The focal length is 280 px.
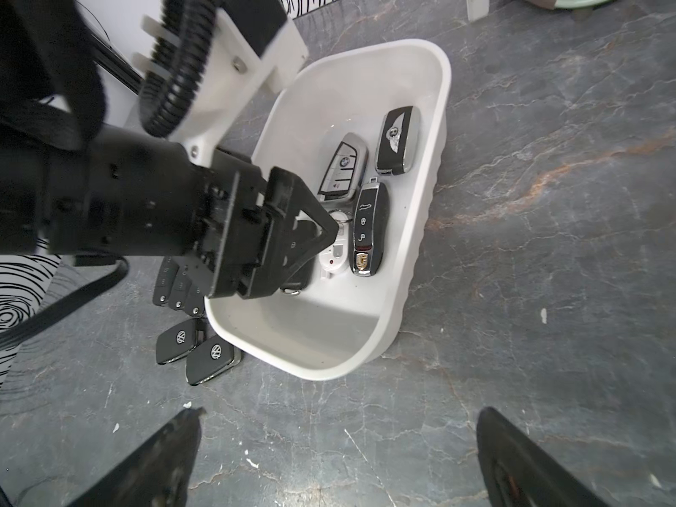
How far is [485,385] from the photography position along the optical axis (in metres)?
0.183

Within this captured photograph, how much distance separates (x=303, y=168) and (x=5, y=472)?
58.0 centimetres

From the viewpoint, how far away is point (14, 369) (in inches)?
19.34

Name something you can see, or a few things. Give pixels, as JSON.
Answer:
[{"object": "storage box", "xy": [315, 342]}]

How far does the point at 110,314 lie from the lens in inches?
16.13

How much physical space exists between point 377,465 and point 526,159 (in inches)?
9.26

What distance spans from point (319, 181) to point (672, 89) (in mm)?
269

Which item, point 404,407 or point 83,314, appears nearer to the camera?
point 404,407

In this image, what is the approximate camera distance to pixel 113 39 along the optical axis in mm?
617

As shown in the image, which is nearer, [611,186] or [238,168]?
[238,168]

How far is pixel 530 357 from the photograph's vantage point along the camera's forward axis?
0.582ft

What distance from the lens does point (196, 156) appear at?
0.141 metres

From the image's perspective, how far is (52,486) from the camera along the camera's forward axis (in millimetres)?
345

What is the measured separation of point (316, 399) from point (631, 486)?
0.612 ft

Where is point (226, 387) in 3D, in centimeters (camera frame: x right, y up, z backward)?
(-10.8, -12.0, -27.5)

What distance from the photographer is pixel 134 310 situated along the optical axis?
386 mm

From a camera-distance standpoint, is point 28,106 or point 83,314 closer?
point 28,106

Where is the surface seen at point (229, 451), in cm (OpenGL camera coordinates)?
(-9.6, -16.3, -25.1)
